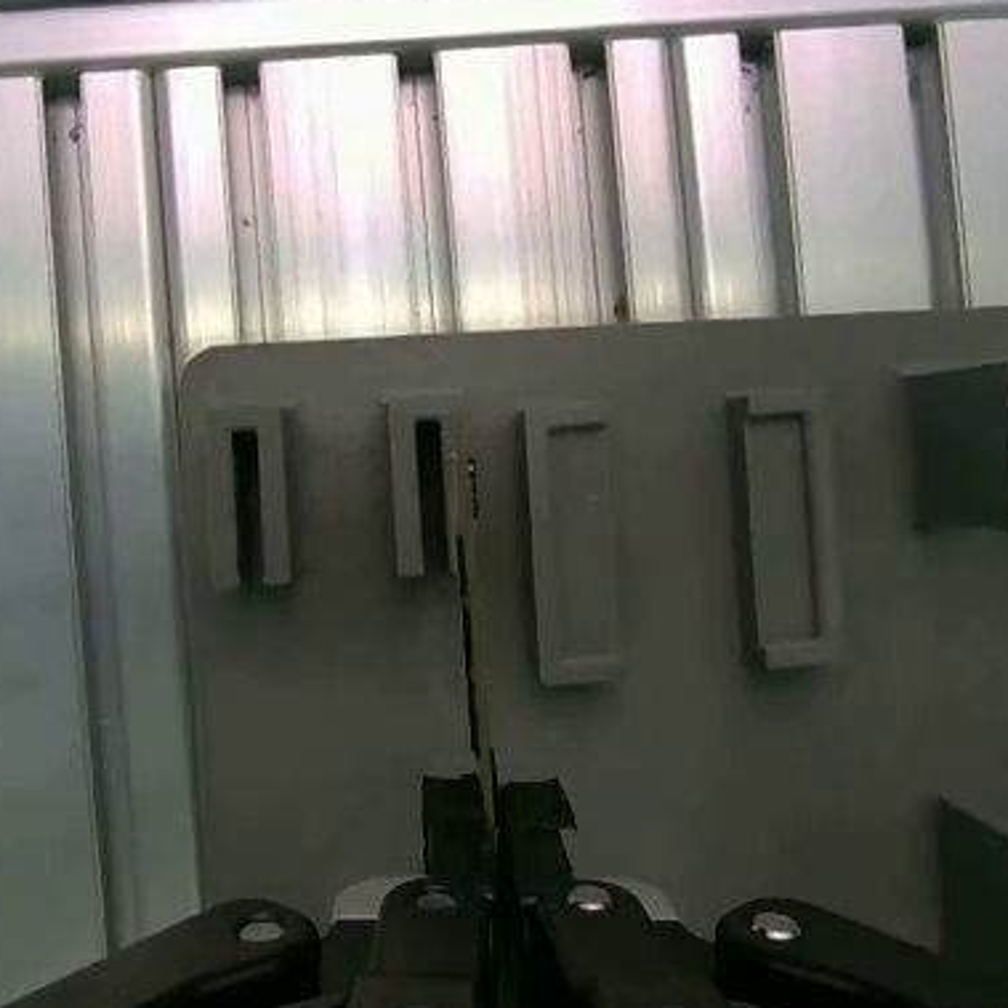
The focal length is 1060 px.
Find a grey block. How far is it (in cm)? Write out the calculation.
Location: (780, 432)
Edge pixels: (775, 391), (797, 667)
Span in pixels = sqrt((797 - 775)**2 + (667 - 391)**2) = 277 px
Actual span ~ 5.8 cm
Depth = focal length * actual span / span in pixels = 1060 * 5.8 / 277 = 22.2 cm
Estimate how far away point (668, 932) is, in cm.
10.9
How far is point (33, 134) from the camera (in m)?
0.235
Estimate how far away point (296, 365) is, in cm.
22.7
